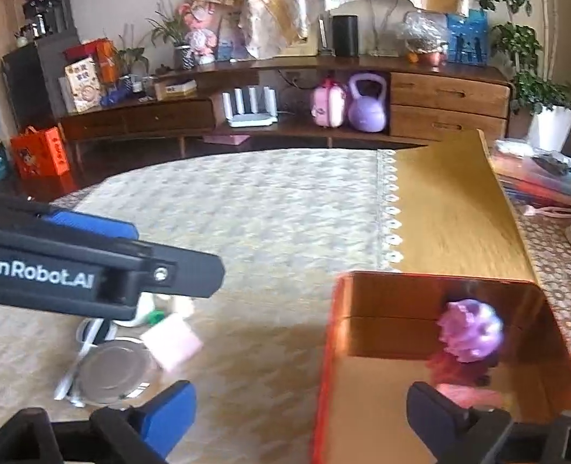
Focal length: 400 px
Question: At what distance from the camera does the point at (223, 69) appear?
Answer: 1854 mm.

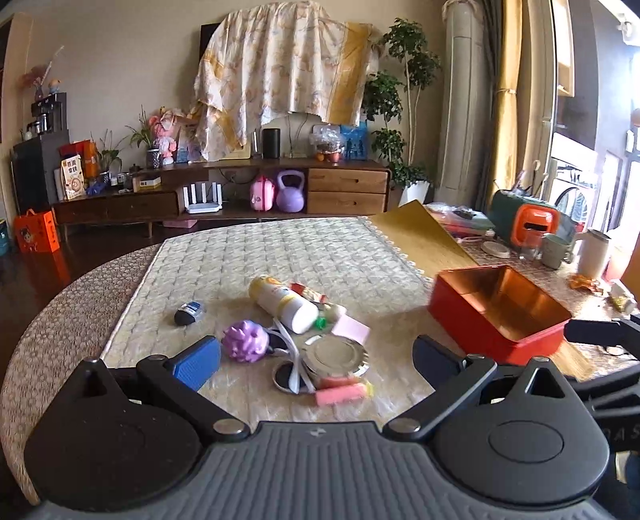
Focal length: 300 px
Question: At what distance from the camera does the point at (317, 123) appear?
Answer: 1943 mm.

